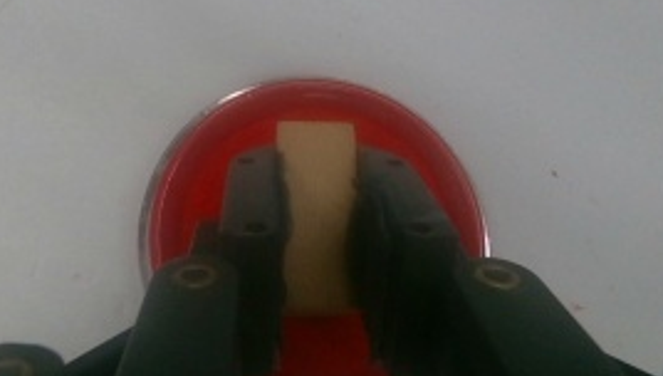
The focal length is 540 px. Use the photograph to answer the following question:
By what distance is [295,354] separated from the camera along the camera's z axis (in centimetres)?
10.9

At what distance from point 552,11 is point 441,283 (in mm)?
128

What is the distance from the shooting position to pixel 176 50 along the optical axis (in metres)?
0.14

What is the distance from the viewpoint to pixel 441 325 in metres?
0.08

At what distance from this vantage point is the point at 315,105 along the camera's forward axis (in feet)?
0.43

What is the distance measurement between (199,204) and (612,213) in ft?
0.37

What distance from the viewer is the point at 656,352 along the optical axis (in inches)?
5.78

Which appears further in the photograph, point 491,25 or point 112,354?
point 491,25

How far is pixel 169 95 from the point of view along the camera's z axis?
141 millimetres

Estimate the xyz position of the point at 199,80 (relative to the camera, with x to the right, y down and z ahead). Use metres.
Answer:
(-0.036, -0.029, 0.144)

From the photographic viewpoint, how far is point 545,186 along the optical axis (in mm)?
155

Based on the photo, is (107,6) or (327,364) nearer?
(327,364)

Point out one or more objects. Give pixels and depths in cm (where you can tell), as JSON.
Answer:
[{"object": "red ink dish", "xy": [441, 184]}, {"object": "small tan block", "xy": [317, 206], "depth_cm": 9.6}]

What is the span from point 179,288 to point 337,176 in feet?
0.13

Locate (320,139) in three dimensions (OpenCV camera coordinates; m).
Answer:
(-0.002, -0.009, 0.100)

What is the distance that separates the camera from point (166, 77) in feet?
0.47

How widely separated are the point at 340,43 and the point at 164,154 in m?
0.06
